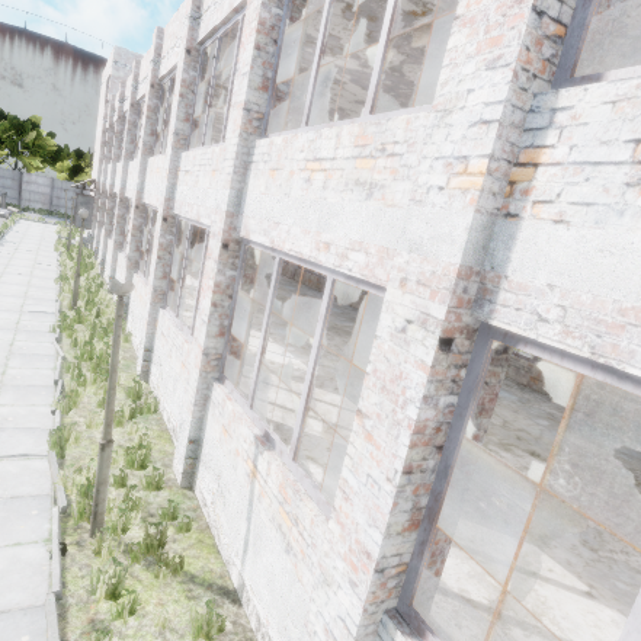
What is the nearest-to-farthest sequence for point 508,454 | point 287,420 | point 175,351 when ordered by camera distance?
point 287,420
point 508,454
point 175,351

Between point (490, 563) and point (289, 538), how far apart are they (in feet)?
7.94

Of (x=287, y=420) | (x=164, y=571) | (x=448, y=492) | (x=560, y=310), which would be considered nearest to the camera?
(x=560, y=310)

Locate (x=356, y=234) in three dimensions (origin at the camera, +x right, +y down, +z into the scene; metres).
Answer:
(0.31, -0.74, 4.06)

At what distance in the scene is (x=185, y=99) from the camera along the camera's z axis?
9979 mm

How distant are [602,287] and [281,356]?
31.4 ft

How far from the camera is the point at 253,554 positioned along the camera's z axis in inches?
207

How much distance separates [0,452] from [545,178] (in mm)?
8205

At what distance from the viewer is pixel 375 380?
10.9ft

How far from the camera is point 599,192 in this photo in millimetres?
2318

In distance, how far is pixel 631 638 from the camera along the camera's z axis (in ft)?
6.95

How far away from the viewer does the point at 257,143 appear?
20.5 feet

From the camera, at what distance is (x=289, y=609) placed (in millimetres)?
4460

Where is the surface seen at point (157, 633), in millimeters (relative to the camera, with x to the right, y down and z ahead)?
(-1725, 3309, 4793)

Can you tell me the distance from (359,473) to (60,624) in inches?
149

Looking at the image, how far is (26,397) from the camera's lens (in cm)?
907

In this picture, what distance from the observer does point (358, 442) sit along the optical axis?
3443 millimetres

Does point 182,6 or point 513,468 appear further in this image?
point 182,6

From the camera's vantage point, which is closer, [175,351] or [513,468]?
[513,468]

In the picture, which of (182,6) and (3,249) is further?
(3,249)

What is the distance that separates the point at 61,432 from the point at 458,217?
7.23 meters

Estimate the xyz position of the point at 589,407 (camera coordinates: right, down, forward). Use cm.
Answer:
(703, 230, 1244)

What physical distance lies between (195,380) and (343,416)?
9.58 feet
